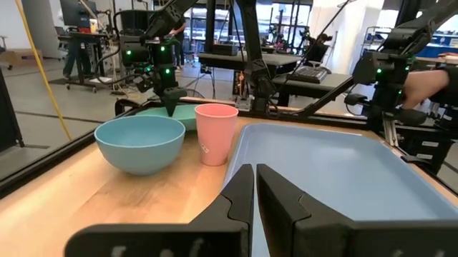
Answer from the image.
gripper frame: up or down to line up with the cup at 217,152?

down

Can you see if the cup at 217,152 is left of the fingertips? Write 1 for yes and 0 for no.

1

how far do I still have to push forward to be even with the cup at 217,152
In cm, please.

31.7

